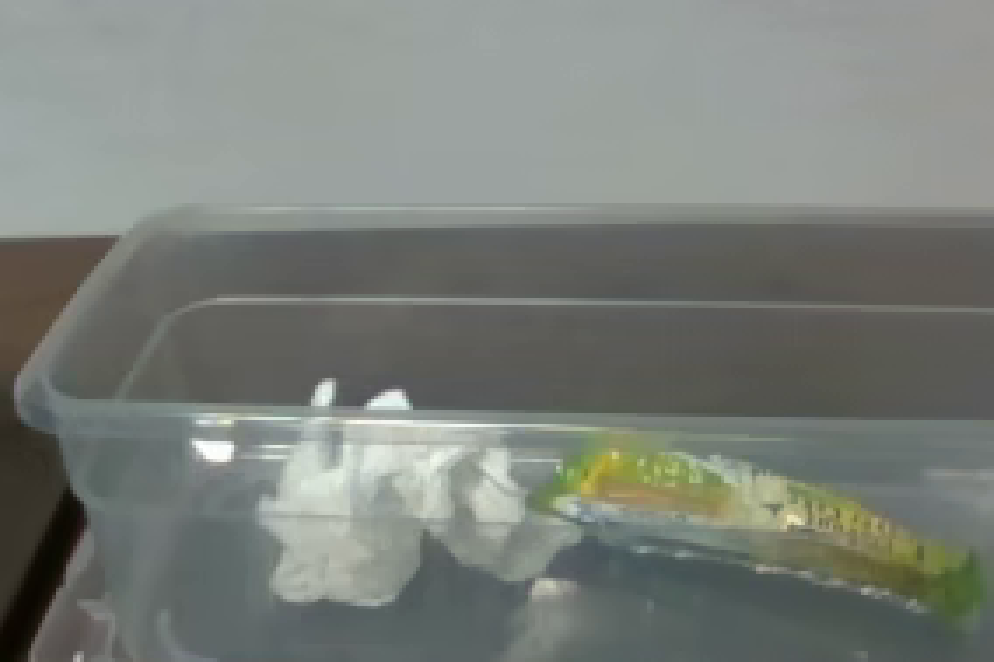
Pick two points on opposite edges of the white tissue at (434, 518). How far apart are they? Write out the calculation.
Real size ~ 8.0 cm
Endpoints: (260, 509), (574, 526)
Size in the image = sqrt((574 - 260)**2 + (526 - 509)**2) = 314 px
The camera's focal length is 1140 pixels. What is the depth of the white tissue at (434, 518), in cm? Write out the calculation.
Depth = focal length * real size / size in the image = 1140 * 8.0 / 314 = 29.0 cm
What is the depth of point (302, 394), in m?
0.398
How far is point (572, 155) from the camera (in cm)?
59.1
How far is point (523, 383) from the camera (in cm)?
39.4
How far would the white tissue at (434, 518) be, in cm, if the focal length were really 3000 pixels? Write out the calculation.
Depth = focal length * real size / size in the image = 3000 * 8.0 / 314 = 76.4 cm
